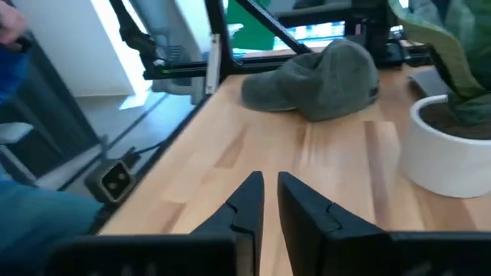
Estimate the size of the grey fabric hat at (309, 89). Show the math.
Physical size ≈ 21.0 cm
Endpoints: (260, 110), (373, 64)
Size in pixels = √((373 − 260)² + (110 − 64)²) = 122 px
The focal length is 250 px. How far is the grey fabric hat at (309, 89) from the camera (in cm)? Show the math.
Depth = focal length × physical size ÷ size in pixels = 250 × 21.0 ÷ 122 = 43.0 cm
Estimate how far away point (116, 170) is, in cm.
33.5
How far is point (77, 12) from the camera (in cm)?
233.7
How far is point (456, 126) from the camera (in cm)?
24.7
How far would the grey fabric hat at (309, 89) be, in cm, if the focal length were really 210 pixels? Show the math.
Depth = focal length × physical size ÷ size in pixels = 210 × 21.0 ÷ 122 = 36.1 cm
